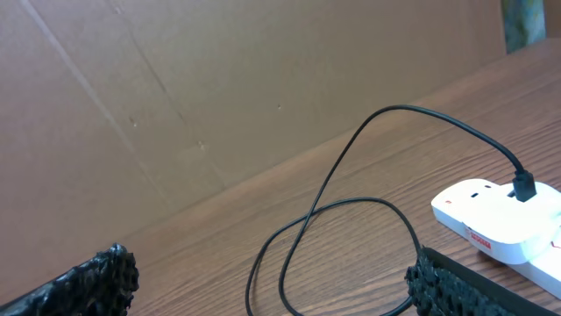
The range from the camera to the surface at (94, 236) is 696 millimeters.
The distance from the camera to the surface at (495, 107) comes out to 439 millimeters.
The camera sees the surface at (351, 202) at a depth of 411 millimeters.
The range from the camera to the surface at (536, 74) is 464 millimeters.
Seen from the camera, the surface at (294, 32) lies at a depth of 546 millimeters.
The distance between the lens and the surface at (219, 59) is 561 millimeters.
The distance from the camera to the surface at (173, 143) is 619 millimeters.
